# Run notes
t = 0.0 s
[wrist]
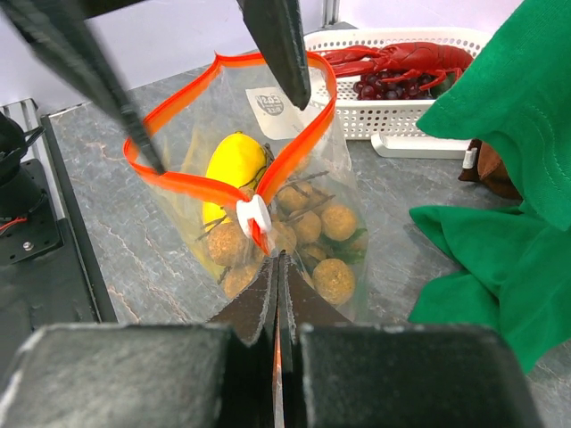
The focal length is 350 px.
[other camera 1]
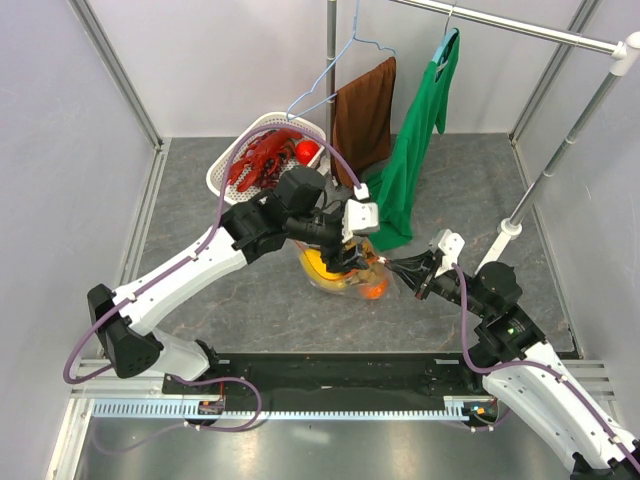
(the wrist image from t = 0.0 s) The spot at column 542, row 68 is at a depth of 0.150 meters.
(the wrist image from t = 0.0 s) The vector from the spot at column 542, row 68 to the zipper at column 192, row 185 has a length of 0.164 meters.
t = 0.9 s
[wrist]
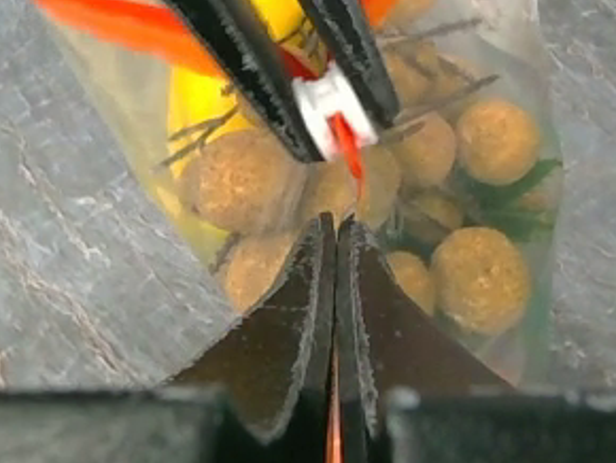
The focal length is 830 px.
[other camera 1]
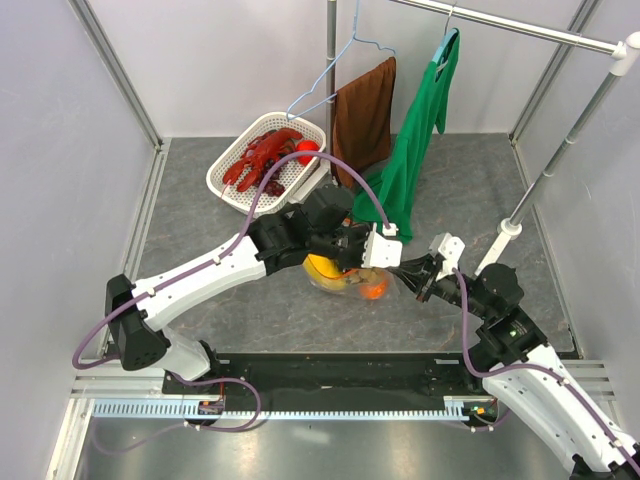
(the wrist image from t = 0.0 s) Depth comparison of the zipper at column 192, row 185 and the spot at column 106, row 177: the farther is the spot at column 106, row 177.
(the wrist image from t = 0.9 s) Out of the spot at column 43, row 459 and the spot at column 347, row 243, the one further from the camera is the spot at column 347, row 243.
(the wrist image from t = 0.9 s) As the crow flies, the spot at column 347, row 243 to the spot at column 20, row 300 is 0.316 meters.
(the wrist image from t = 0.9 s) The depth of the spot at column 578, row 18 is 0.507 meters.
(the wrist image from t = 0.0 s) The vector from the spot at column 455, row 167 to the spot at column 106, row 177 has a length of 0.529 meters.
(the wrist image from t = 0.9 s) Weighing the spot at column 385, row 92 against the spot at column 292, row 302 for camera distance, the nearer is the spot at column 292, row 302.
